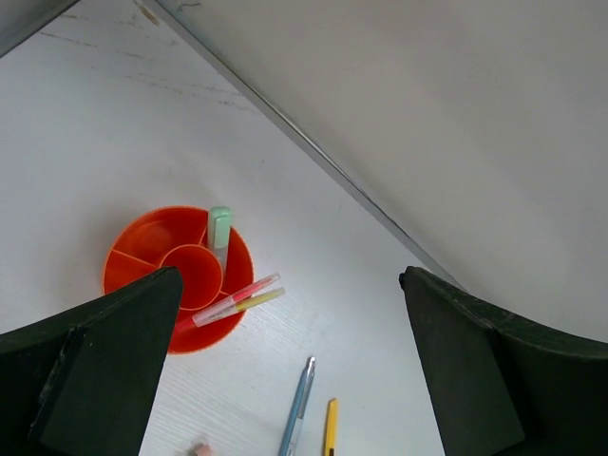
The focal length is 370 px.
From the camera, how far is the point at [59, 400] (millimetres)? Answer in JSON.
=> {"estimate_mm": 77}
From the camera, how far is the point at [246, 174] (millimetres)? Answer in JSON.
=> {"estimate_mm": 528}
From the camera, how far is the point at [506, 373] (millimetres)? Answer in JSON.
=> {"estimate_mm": 75}
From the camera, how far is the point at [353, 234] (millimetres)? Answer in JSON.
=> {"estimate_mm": 614}
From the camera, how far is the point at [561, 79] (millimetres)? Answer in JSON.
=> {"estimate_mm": 353}
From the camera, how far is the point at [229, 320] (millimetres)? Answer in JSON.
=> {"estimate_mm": 397}
